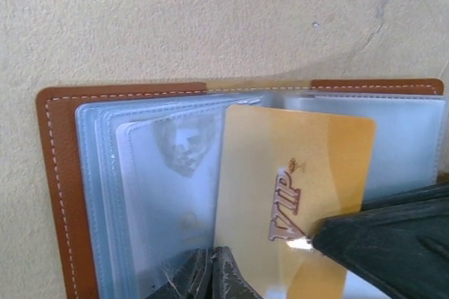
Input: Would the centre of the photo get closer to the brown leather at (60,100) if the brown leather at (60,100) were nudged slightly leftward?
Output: no
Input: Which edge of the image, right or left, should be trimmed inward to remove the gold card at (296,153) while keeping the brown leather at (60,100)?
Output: right
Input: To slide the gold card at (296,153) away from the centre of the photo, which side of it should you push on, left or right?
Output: left
